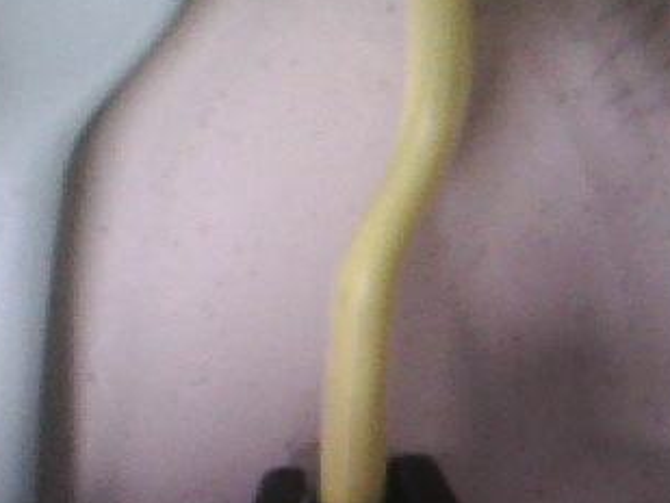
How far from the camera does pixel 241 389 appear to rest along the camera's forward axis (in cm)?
12.2

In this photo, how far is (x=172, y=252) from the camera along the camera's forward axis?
12.0cm

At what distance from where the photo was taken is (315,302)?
121 millimetres

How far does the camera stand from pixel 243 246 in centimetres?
12.0

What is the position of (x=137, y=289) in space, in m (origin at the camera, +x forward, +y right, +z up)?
(0.120, -0.022, -0.004)

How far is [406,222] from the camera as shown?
0.363ft

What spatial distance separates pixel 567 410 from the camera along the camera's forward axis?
0.12 metres

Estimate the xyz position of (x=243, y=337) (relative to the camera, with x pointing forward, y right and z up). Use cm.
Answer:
(12.1, -1.0, -1.0)

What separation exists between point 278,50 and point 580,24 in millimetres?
33

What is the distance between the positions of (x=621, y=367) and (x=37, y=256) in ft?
0.22

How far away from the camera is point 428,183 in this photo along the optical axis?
111 mm

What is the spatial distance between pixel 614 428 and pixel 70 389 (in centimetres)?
6.2

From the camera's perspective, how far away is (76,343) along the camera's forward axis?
12.1 centimetres

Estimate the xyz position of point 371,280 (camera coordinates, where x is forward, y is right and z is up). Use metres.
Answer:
(0.108, 0.004, -0.003)

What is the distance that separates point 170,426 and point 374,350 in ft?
0.10

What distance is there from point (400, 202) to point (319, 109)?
16mm

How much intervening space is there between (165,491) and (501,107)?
0.190 feet

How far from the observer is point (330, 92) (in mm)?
119
